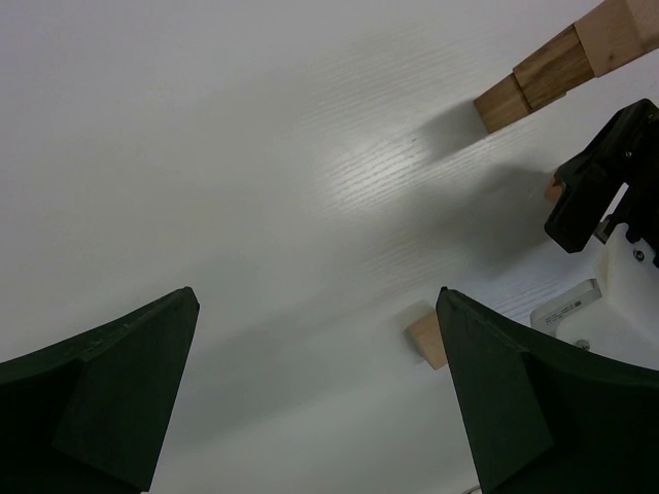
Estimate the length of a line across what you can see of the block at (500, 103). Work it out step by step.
True size ≈ 2.9 cm
Edges: (493, 88), (511, 123)
Size in the image = sqrt((511 - 493)^2 + (123 - 88)^2) = 39 px
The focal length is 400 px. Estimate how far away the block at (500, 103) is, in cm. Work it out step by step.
Distance from the camera = focal length * true size / size in the image = 400 * 2.9 / 39 = 29.7 cm
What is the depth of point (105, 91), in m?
0.295
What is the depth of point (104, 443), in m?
0.090
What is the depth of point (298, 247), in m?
0.311
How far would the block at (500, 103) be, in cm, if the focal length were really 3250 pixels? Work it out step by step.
Distance from the camera = focal length * true size / size in the image = 3250 * 2.9 / 39 = 241.7 cm
